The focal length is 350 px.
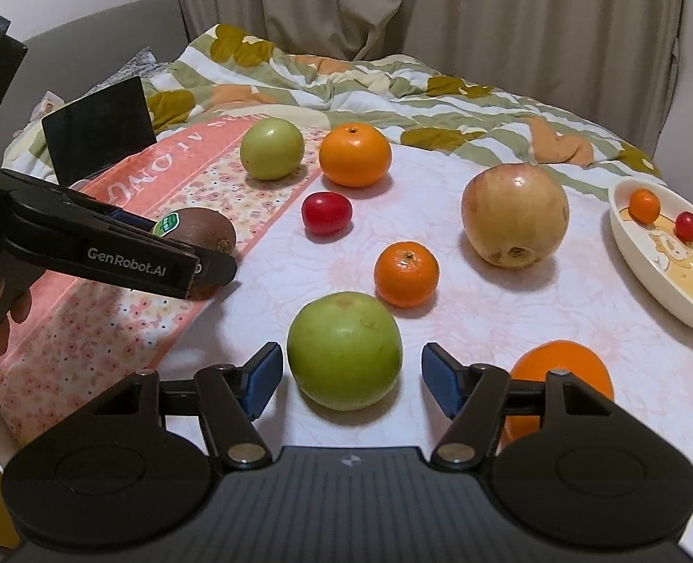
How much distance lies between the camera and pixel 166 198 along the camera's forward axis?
0.284m

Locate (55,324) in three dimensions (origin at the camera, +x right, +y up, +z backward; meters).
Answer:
(-0.203, -0.033, -0.187)

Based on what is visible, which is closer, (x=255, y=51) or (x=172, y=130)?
(x=172, y=130)

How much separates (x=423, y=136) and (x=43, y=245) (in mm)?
759

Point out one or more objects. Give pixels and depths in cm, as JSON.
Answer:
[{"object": "cream bowl", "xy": [652, 267], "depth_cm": 18.6}, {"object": "orange", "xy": [562, 354], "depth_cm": 13.6}, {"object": "green apple", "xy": [345, 349], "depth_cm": 12.2}]

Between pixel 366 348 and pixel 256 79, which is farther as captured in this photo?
pixel 256 79

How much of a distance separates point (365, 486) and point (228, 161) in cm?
33.3

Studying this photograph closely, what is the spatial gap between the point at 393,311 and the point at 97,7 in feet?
5.142

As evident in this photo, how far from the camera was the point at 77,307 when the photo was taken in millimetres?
199

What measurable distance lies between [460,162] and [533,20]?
3.832 ft

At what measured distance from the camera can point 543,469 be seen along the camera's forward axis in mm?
48

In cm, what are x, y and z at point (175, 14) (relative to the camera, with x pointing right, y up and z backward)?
(-80.0, 122.2, -116.7)

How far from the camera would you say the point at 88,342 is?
18.1 cm

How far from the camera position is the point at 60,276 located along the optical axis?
8.46 inches

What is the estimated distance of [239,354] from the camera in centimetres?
18.4

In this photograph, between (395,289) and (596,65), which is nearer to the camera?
(395,289)

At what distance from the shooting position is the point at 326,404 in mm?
133

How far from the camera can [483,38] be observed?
3.477 feet
